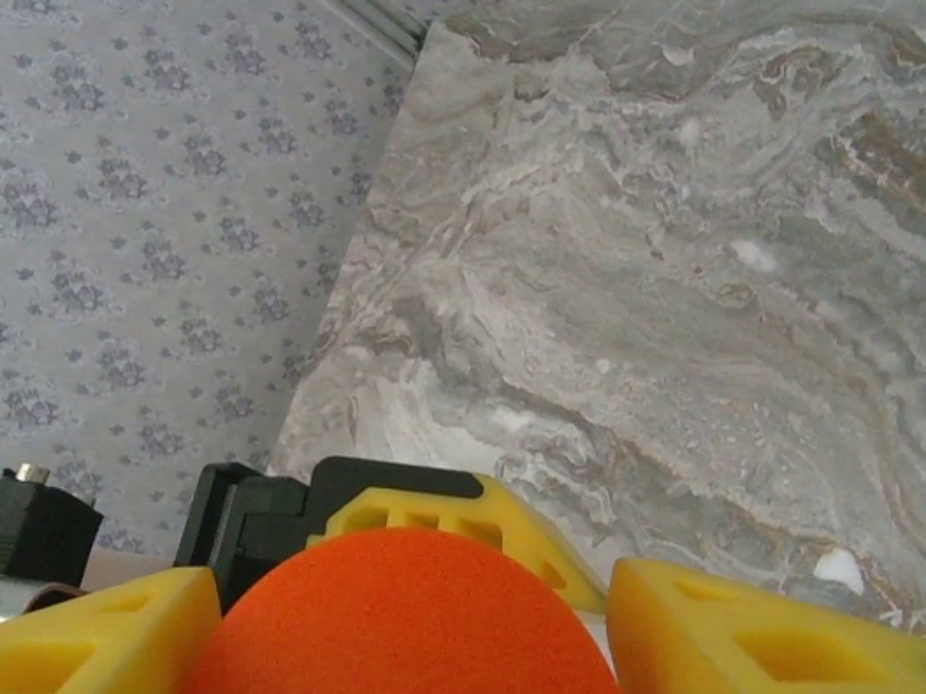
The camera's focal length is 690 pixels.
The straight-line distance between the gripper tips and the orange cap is 1.8 centimeters.
